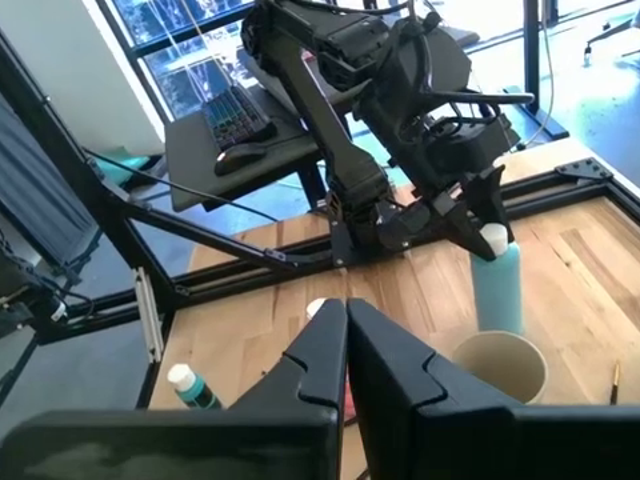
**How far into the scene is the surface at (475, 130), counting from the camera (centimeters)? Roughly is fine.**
38cm

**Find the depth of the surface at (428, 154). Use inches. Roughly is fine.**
17in

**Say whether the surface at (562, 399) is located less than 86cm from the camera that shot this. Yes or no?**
yes

